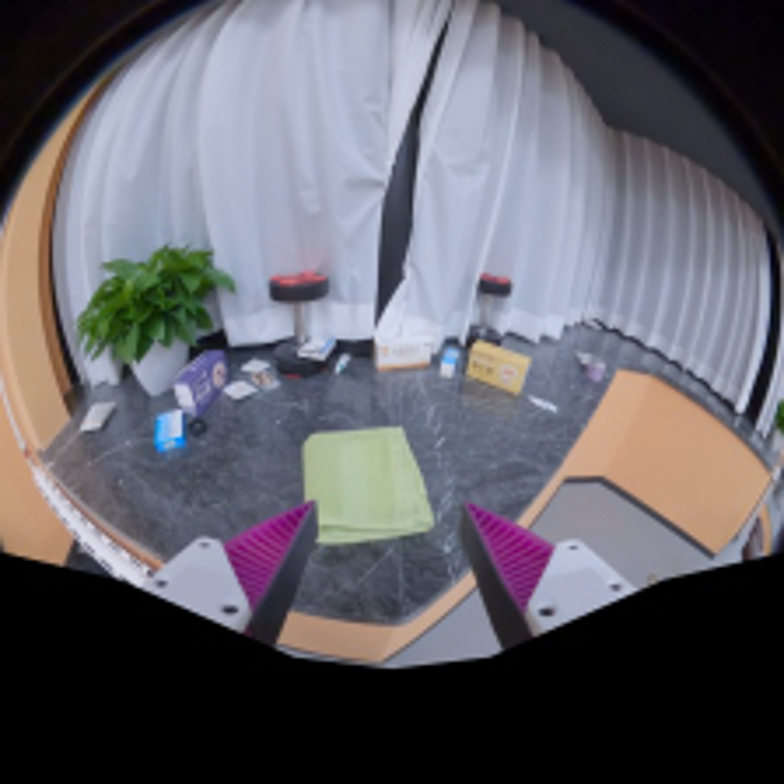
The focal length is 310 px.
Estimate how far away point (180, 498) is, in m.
0.43
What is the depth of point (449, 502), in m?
0.51
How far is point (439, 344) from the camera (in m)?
0.98
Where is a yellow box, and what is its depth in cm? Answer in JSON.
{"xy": [502, 369], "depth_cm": 83.2}
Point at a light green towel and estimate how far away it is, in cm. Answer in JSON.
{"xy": [365, 484], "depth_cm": 49.0}
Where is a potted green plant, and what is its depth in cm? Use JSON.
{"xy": [152, 313], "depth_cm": 51.6}
